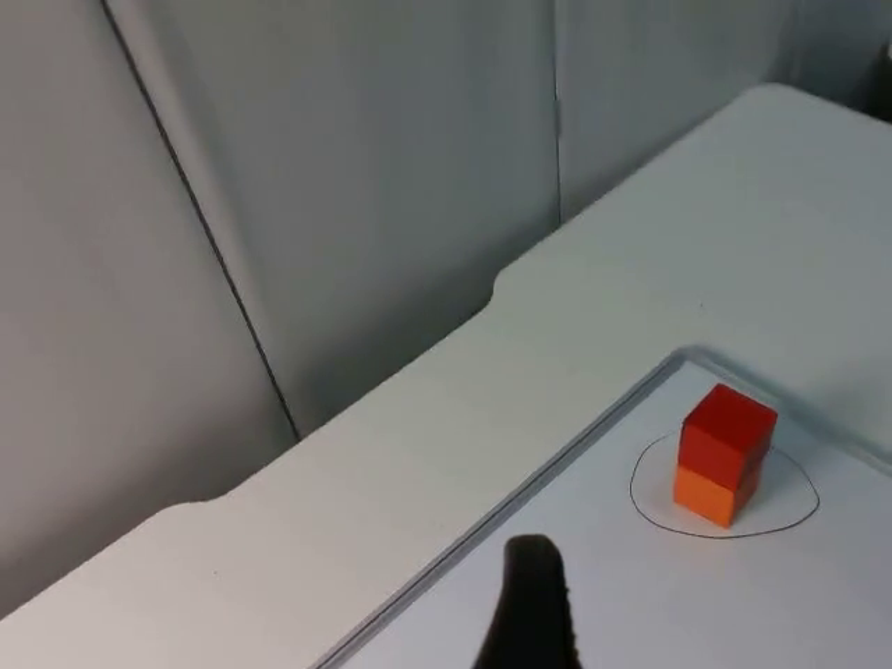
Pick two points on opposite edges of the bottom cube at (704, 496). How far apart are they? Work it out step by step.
Physical size ≈ 5.8 cm
Edge pixels: (673, 496), (748, 497)
Size in the image = √((748 - 673)² + (497 - 496)²) = 75 px
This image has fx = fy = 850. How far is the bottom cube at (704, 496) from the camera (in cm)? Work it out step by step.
Distance = focal length · physical size / size in the image = 850 · 5.8 / 75 = 65.7 cm
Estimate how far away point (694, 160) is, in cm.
103.8
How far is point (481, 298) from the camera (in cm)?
100.5
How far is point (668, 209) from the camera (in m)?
0.983
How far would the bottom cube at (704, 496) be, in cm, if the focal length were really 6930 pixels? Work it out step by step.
Distance = focal length · physical size / size in the image = 6930 · 5.8 / 75 = 535.9 cm
